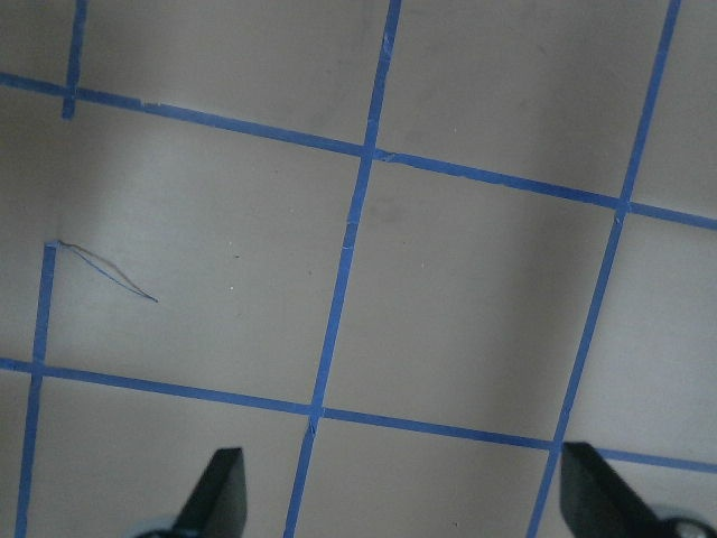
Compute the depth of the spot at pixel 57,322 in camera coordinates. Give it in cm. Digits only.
45.0

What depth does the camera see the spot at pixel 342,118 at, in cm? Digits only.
44.2

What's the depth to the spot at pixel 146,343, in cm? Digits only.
46.0

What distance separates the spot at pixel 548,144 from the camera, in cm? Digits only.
46.1

